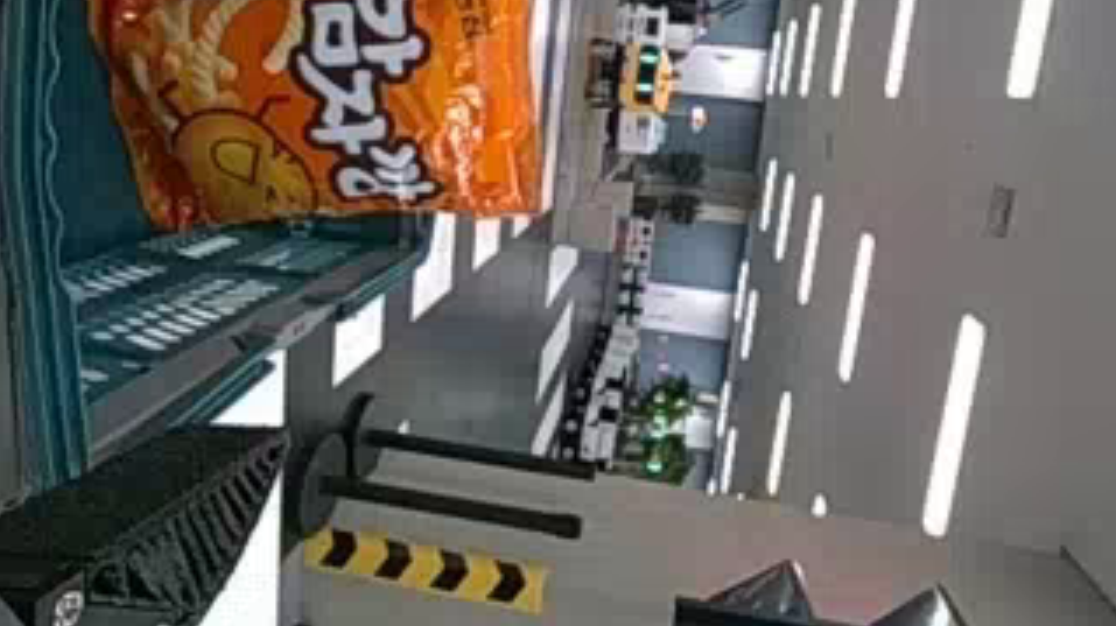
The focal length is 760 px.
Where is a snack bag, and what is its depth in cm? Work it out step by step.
Pixel: (327, 96)
Edge pixels: (115, 98), (525, 57)
Apparent size = sqrt((525 - 115)**2 + (98 - 57)**2) = 412 px
Real size ~ 21.6 cm
Distance from the camera = focal length * real size / apparent size = 760 * 21.6 / 412 = 39.8 cm
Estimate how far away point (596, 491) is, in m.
2.972
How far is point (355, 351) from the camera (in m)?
2.705
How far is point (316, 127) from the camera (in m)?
0.386
